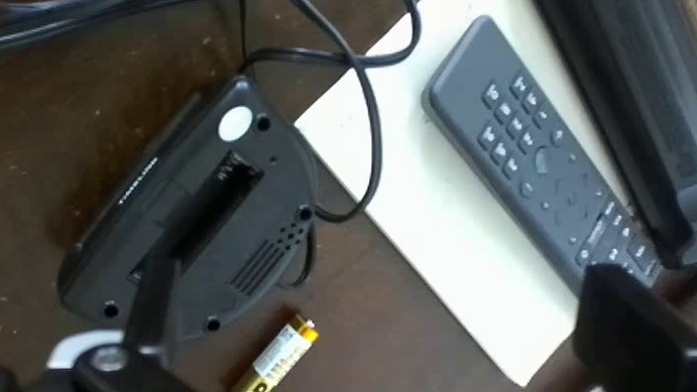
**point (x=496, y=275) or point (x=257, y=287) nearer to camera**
Of point (x=496, y=275) and point (x=257, y=287), nearest the camera position is point (x=257, y=287).

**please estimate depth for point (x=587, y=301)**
The distance from the camera to point (x=587, y=301) comes out to 16.5 cm.

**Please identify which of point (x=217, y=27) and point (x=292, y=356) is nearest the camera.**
Comparing how far point (x=217, y=27) and point (x=292, y=356) are from the camera, the nearer is point (x=217, y=27).

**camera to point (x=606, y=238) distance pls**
The camera is separated from point (x=606, y=238) by 35.6 cm.

